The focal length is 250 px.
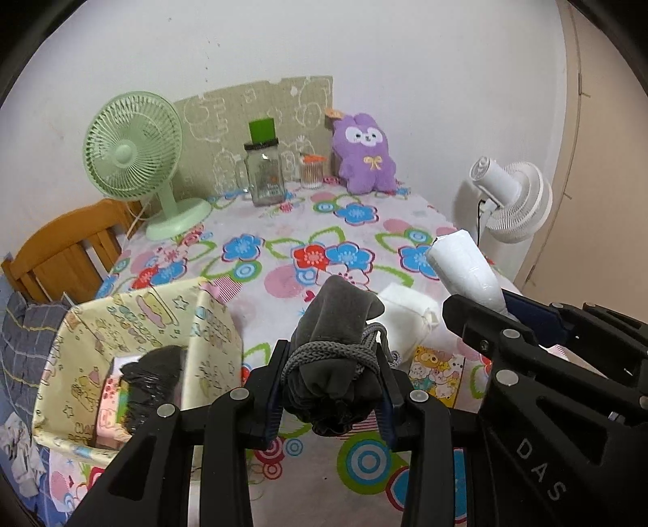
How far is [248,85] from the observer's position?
0.43 m

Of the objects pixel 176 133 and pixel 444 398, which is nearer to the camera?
pixel 444 398

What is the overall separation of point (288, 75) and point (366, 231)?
43.2 cm

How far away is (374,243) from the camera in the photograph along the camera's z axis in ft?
1.26

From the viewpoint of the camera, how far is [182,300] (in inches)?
7.52

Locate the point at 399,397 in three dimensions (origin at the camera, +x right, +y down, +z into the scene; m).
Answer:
(0.025, 0.038, 0.075)

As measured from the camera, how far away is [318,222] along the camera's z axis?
440 millimetres

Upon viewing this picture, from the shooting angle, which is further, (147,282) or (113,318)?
(147,282)

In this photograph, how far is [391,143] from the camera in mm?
602

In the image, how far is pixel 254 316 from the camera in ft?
0.93

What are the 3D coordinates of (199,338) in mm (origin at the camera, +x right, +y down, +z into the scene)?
(-84, 37, 148)

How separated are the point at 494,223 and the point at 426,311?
60.7 centimetres

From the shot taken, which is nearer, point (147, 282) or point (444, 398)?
point (444, 398)

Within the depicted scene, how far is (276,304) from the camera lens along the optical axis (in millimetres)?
297

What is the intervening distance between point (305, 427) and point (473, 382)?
0.17 metres

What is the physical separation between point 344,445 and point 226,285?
0.827ft

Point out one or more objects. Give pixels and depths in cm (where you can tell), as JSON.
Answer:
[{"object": "flowered tablecloth", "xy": [284, 227], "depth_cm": 43.2}, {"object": "green desk fan", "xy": [134, 154], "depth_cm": 28.3}, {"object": "white folded cloth", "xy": [405, 312], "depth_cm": 24.5}, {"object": "purple plush", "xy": [367, 152], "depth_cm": 49.2}, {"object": "yellow cartoon-print bag", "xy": [81, 349]}, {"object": "glass jar", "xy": [265, 170]}]

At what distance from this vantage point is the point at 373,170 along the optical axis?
1.639 ft
